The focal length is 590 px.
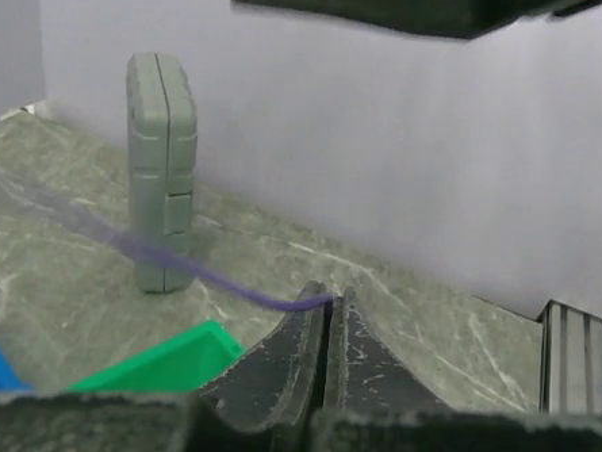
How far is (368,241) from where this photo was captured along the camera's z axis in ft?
2.430

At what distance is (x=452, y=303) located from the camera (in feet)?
2.155

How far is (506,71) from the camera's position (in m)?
0.572

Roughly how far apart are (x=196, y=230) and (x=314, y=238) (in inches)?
5.35

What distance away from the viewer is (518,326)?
25.55 inches

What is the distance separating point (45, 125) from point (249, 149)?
0.263 m

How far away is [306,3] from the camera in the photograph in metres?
0.161

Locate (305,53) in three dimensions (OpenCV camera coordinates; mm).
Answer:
(6, -189, 644)

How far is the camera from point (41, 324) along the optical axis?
526 millimetres

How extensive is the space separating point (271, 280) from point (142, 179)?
0.633 ft

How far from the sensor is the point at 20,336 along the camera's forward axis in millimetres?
512

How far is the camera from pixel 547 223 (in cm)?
63.7

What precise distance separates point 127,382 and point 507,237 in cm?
44.9

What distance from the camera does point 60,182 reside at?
68.5 centimetres

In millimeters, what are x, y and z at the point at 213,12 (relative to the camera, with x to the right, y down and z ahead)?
(-96, -237, 661)

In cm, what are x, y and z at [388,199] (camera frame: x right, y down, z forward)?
(10.8, -3.2, 69.9)

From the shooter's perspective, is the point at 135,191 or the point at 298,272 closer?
the point at 135,191

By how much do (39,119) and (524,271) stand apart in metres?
0.634

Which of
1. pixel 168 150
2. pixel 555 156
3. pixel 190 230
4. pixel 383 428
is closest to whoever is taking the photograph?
pixel 383 428

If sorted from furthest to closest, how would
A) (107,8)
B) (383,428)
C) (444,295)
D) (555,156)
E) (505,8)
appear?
(107,8), (444,295), (555,156), (505,8), (383,428)

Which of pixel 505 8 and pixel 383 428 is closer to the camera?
pixel 383 428

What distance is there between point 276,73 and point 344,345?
0.602 meters

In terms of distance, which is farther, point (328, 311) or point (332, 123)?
point (332, 123)
